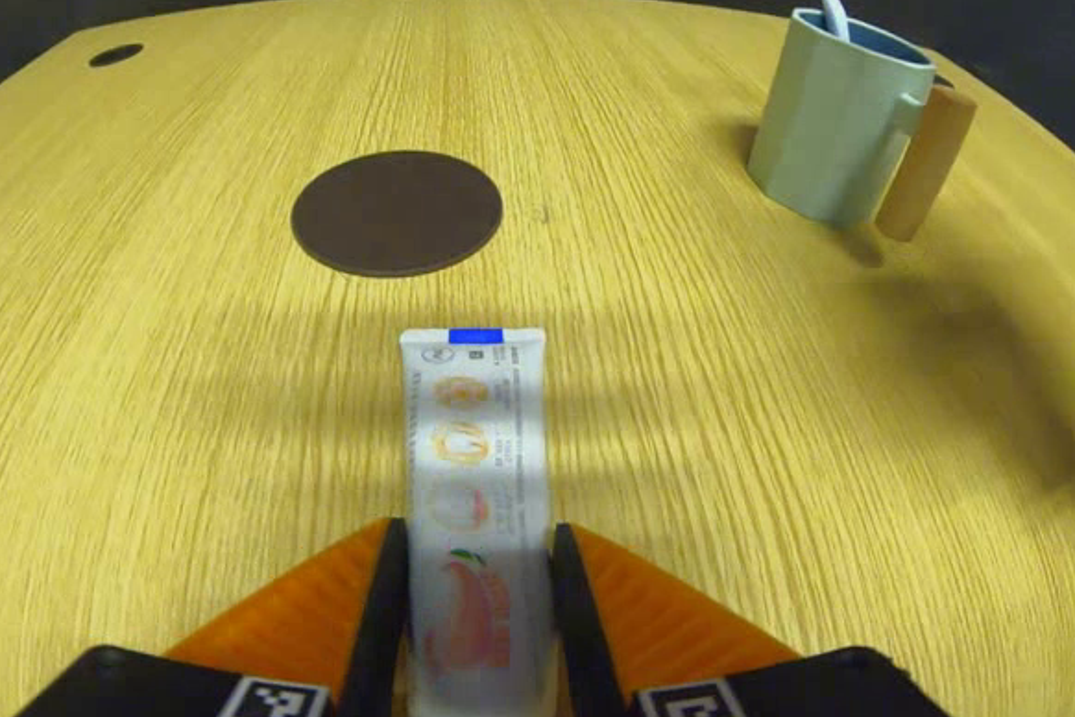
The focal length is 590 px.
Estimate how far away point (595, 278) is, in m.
0.240
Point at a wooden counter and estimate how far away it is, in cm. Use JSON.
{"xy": [37, 379], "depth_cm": 18.6}
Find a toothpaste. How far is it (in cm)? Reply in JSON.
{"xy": [475, 490], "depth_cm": 13.5}
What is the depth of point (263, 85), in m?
0.376
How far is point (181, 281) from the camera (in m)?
0.231
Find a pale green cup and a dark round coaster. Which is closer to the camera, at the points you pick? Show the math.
Pale green cup: at (837, 121), depth ≈ 23.4 cm
Dark round coaster: at (398, 213), depth ≈ 26.7 cm
Depths: 23.4 < 26.7
Closer: pale green cup
